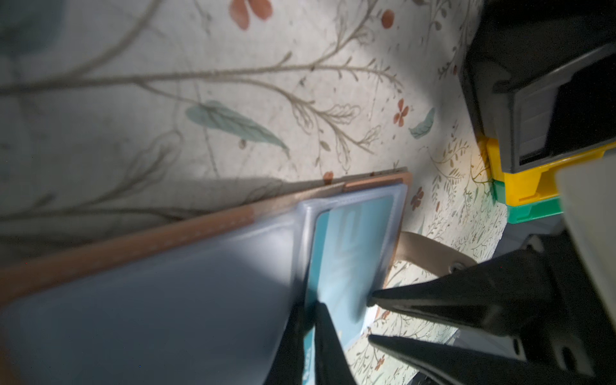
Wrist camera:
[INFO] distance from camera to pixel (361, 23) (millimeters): 74
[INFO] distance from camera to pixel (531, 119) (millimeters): 127
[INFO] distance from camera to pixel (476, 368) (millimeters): 79
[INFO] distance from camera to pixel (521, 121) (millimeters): 127
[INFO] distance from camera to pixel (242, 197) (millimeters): 65
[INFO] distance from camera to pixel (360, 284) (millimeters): 120
